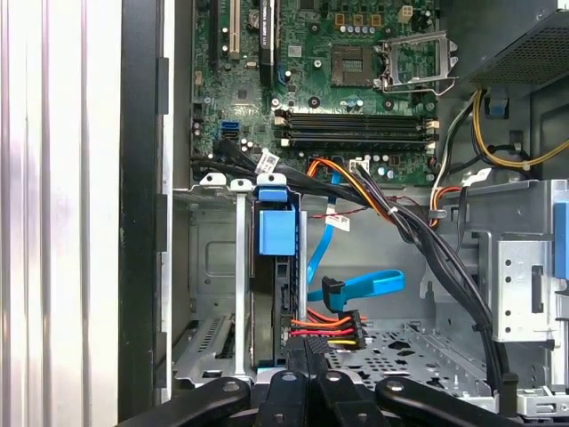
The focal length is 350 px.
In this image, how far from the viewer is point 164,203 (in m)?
0.194

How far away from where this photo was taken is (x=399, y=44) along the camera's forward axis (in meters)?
0.350

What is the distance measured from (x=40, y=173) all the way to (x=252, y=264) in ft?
0.927

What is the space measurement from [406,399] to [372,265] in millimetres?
271

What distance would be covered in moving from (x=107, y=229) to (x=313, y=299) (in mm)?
148

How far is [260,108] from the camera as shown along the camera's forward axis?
34.8 cm

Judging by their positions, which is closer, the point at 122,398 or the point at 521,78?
the point at 122,398

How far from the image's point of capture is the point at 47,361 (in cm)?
35.7

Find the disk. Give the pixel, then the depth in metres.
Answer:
(274,268), 0.211 metres

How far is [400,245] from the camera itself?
1.219 feet

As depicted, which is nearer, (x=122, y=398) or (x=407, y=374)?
(x=122, y=398)

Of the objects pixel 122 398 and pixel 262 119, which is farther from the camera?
pixel 262 119

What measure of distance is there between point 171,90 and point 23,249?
0.279m

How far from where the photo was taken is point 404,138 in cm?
34.4

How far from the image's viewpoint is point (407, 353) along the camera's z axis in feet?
0.980

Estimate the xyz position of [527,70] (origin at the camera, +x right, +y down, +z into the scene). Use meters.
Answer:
(0.212, -0.127, 0.302)

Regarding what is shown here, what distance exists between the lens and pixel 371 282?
9.12 inches

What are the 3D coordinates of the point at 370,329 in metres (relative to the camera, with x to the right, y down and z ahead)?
(0.090, 0.115, 0.363)
